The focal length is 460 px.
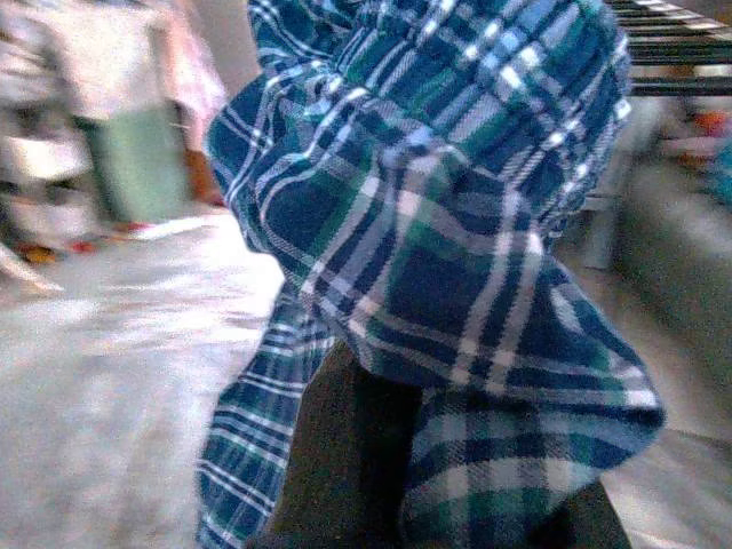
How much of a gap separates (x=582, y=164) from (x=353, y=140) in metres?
0.04

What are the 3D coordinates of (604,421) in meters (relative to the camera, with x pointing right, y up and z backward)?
(0.032, -0.020, -0.061)

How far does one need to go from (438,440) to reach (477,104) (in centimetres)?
5.2

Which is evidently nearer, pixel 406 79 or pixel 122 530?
pixel 406 79

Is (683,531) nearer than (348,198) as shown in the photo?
No

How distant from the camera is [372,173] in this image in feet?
0.23

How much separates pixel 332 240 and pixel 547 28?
0.163ft

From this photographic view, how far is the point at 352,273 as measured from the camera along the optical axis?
67mm

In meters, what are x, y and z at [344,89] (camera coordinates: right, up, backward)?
(-0.004, 0.033, -0.084)

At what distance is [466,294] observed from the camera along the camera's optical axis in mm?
60

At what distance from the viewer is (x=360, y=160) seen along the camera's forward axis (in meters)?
0.07

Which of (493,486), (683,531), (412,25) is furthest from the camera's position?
(683,531)

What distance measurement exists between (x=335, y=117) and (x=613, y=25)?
0.05 m

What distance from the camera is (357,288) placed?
0.216 feet

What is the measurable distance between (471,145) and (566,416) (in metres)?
0.04

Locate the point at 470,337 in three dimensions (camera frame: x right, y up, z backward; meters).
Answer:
(0.014, -0.009, -0.061)

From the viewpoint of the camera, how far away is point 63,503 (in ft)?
3.10

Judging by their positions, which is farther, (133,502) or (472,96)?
(133,502)

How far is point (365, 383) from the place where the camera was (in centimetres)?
6.5

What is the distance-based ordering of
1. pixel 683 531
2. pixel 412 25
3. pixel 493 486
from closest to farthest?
pixel 493 486 → pixel 412 25 → pixel 683 531

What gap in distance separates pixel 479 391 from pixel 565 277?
0.065 ft

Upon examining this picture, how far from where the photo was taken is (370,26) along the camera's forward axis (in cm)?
8.8

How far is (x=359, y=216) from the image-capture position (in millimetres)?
69
